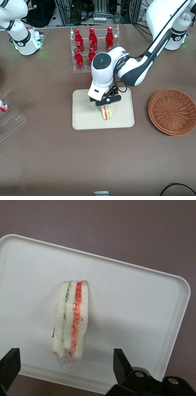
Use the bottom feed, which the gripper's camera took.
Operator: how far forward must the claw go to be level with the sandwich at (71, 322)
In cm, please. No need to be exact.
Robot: 8
